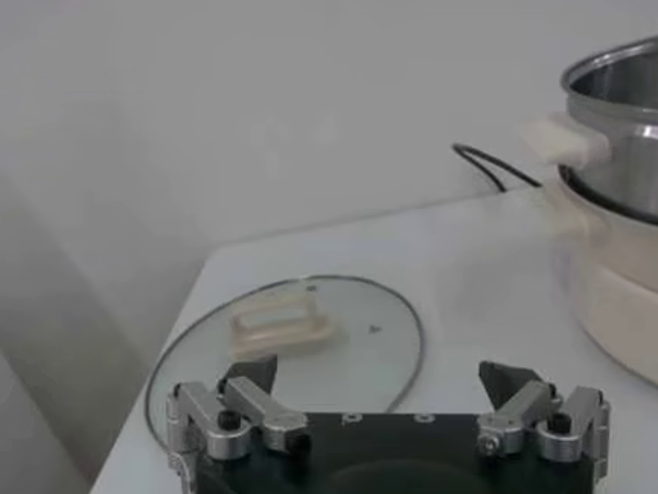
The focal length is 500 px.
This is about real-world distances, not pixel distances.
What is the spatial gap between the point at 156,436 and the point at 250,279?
26.0cm

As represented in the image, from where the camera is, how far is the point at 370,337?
515 mm

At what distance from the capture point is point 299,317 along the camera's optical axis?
510 millimetres

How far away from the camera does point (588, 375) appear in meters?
0.408

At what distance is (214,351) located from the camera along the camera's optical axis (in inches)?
21.52

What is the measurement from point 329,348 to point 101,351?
22.45 inches

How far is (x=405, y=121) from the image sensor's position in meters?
0.702

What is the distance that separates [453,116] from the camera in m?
0.696

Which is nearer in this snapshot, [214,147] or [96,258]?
[214,147]

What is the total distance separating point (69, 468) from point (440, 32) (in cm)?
89.7

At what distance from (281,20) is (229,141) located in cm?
17.9

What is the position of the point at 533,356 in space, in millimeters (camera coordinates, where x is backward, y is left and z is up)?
(-442, -185, -98)

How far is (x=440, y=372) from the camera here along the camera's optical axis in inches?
17.78

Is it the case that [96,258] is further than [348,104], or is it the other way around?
[96,258]

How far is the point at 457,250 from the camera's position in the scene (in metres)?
0.631

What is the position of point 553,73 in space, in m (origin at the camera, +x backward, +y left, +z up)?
(-0.664, -0.306, 0.235)

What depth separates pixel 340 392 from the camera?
0.455 metres

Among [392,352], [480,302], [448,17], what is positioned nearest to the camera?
[392,352]

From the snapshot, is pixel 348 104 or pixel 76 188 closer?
pixel 348 104

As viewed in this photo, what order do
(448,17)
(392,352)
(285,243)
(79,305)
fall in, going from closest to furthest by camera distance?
(392,352)
(448,17)
(285,243)
(79,305)

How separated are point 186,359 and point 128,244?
0.333 metres

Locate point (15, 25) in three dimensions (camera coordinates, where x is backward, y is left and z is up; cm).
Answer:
(-66.5, 40.5, 28.7)

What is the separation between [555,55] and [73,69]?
0.647 m
